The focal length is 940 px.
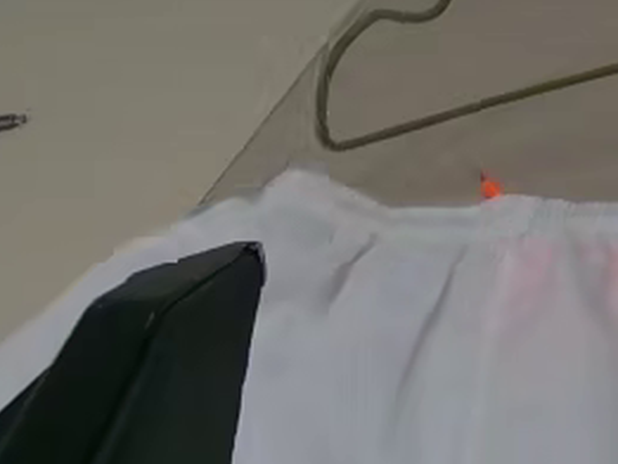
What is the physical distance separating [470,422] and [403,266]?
0.090 m

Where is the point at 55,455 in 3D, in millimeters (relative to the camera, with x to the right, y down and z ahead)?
(-17, 16, 69)

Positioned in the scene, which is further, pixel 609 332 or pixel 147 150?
pixel 147 150

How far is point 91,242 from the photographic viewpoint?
1.589 feet

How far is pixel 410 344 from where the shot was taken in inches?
13.16

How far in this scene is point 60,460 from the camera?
0.069 meters

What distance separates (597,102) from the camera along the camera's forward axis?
446 mm

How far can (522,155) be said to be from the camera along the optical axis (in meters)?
0.430

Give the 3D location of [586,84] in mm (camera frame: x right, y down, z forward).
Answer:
(141, -76, 463)

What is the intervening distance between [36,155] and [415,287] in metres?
0.309

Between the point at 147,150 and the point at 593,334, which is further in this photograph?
the point at 147,150

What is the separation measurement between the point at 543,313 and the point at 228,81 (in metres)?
0.323

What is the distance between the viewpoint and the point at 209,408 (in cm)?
9.0

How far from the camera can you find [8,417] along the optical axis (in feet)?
0.246

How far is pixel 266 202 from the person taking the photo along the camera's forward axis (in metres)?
0.432

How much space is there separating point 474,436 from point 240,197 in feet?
0.612

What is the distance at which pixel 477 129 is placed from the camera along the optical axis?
0.460 meters

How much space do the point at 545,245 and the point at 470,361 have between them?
64mm

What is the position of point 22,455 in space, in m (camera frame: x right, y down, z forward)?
(-0.020, 0.016, 0.070)
